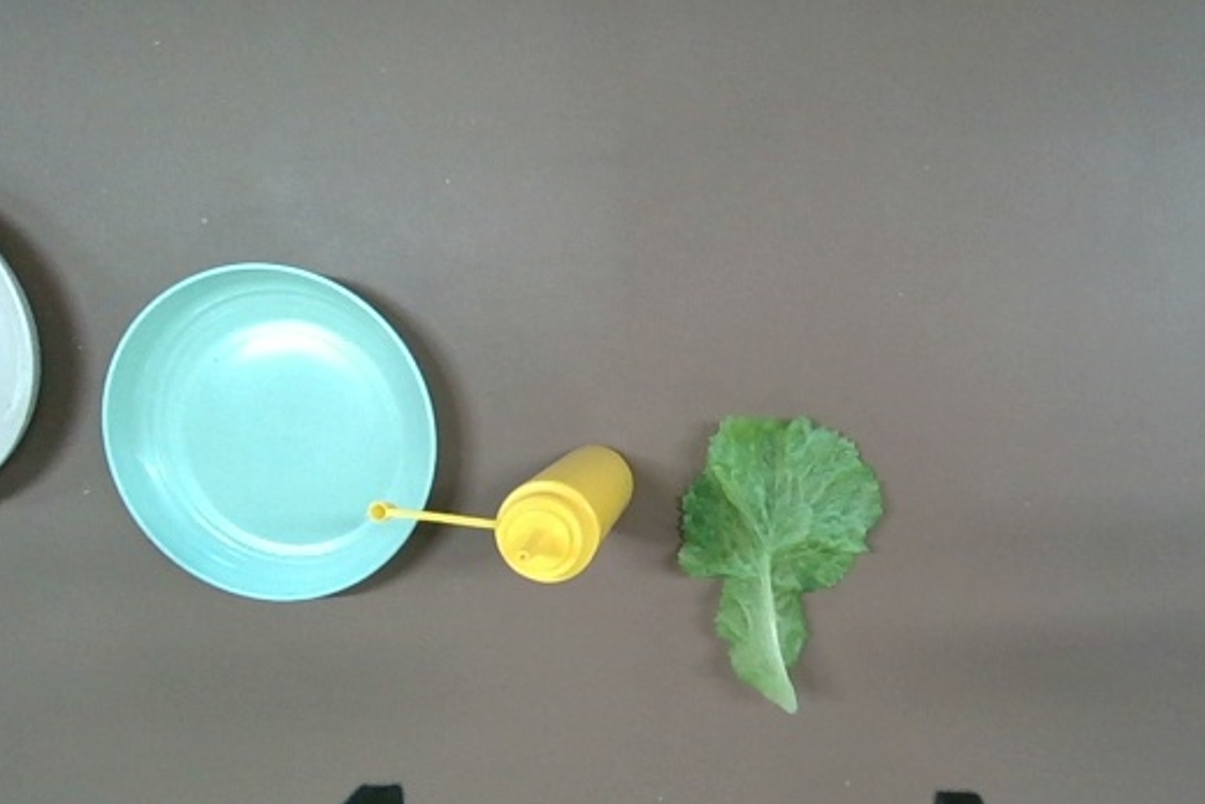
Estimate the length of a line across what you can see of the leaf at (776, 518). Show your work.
Actual size ≈ 14.1 cm
Opposite edges: (723, 638), (818, 426)
Size in the image = √((818 − 723)² + (638 − 426)²) = 232 px
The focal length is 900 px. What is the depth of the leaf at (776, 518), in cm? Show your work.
Depth = focal length × actual size ÷ size in the image = 900 × 14.1 ÷ 232 = 54.7 cm
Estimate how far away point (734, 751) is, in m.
0.575
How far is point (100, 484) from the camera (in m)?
0.556
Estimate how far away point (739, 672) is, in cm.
54.7
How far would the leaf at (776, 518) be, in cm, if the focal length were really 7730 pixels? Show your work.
Depth = focal length × actual size ÷ size in the image = 7730 × 14.1 ÷ 232 = 469.8 cm
